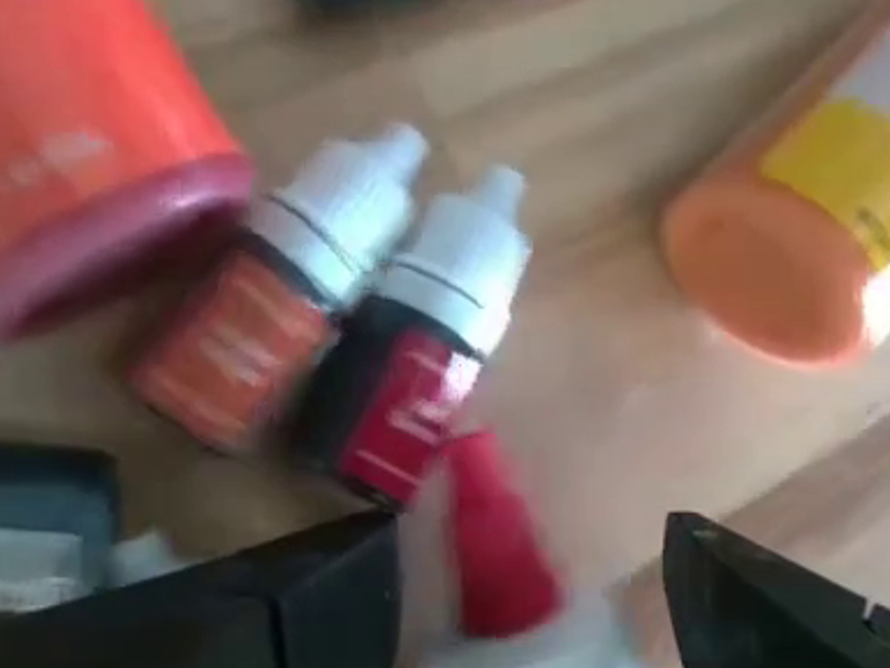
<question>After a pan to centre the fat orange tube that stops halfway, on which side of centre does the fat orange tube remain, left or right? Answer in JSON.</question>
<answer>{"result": "right"}</answer>
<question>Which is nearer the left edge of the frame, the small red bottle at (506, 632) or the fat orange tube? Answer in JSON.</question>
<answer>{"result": "the small red bottle"}</answer>
